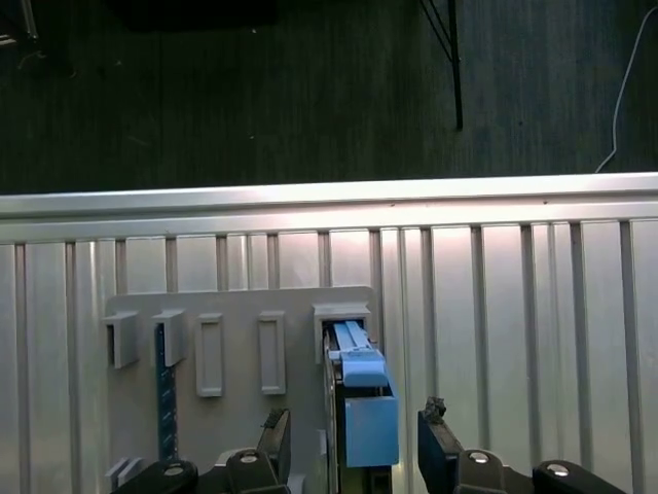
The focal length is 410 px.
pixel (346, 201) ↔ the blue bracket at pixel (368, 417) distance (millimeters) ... 190
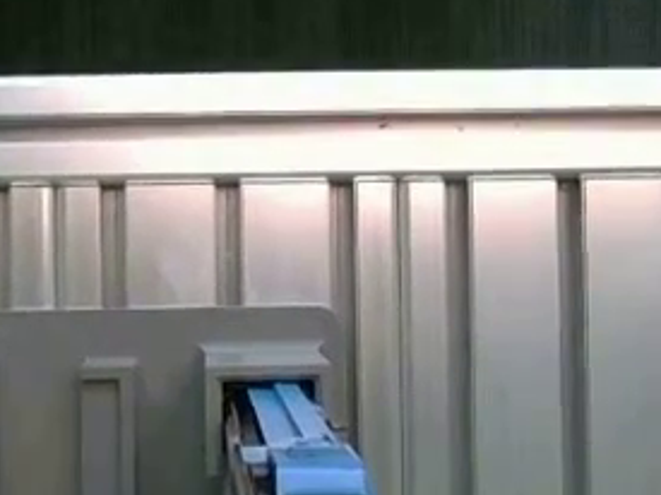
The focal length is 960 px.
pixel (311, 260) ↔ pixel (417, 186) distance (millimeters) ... 45
